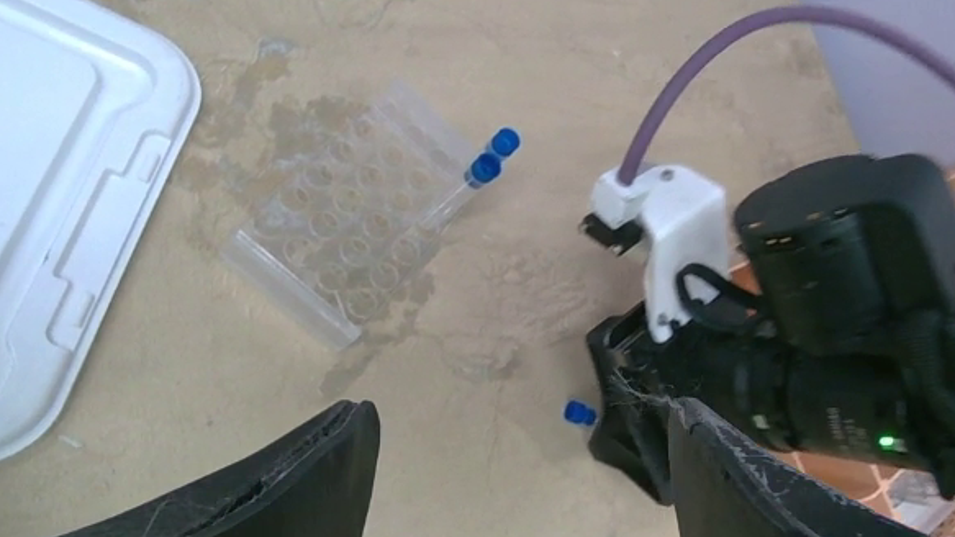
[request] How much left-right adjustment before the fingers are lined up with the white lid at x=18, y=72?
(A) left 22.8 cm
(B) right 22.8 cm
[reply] (A)
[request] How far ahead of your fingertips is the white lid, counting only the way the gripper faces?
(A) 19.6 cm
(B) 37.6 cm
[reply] (A)
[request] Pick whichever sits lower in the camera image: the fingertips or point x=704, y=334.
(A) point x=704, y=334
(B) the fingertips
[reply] (B)
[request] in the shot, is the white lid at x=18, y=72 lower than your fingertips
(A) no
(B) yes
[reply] (A)
